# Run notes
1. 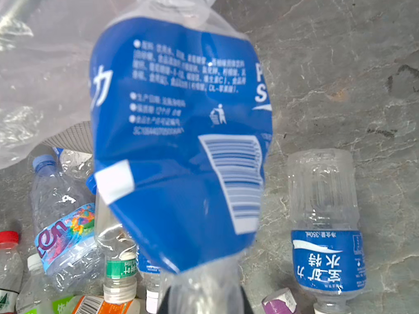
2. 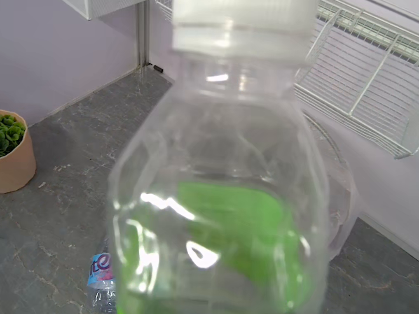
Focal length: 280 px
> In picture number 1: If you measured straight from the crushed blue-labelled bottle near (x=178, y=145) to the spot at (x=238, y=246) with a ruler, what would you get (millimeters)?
31
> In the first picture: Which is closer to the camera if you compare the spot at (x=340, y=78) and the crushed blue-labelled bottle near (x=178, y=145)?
crushed blue-labelled bottle near (x=178, y=145)
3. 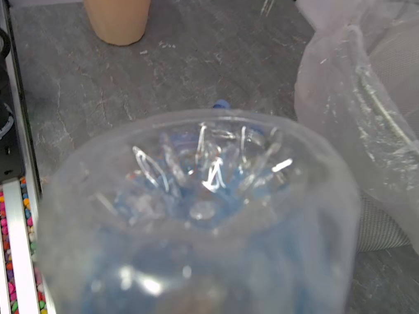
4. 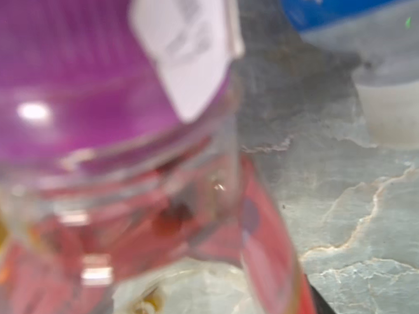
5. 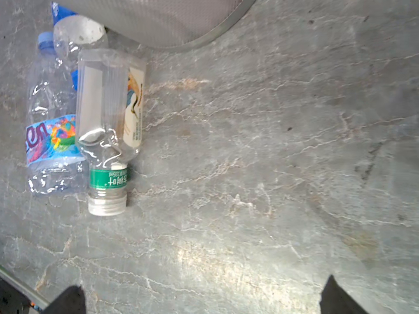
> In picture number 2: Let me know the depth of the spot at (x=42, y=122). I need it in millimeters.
726
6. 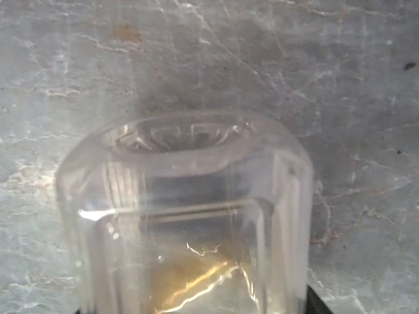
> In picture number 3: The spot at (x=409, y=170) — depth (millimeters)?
218
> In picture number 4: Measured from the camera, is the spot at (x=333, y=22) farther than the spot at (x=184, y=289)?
No
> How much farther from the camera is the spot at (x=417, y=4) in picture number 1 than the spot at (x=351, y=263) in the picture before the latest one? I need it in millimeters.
101
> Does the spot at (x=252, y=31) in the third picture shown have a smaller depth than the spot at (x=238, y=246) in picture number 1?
No
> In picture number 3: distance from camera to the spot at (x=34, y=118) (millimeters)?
451
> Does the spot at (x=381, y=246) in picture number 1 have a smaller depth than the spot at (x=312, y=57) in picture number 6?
No
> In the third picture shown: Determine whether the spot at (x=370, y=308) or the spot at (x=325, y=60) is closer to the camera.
spot at (x=325, y=60)
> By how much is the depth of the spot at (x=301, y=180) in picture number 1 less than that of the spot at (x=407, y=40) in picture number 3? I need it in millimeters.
85
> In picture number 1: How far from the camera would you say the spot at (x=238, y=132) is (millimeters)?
85
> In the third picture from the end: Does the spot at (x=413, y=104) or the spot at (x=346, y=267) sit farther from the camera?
spot at (x=346, y=267)
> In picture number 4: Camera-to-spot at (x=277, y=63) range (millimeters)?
119
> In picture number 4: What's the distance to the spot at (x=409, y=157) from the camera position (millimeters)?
131
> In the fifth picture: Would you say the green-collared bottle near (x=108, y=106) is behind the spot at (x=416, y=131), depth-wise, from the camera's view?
Yes
